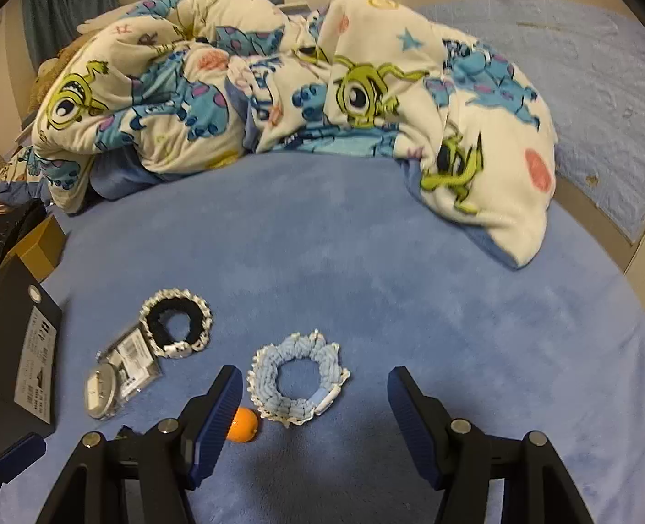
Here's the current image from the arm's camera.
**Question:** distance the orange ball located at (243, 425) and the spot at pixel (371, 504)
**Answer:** Around 90 millimetres

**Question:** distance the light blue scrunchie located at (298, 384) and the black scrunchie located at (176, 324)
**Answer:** Around 133 millimetres

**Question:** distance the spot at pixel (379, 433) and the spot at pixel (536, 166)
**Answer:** Around 323 millimetres

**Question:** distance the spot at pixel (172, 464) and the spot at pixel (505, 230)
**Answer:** Around 293 millimetres

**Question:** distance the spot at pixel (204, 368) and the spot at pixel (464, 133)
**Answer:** Around 354 millimetres

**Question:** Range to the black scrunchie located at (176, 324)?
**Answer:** Around 228 millimetres

